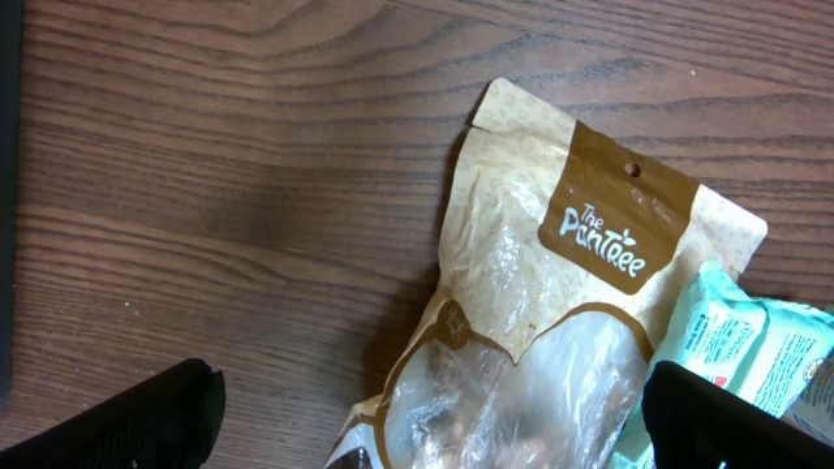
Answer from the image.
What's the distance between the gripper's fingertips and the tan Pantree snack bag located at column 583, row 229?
Looks like 0.118 meters.
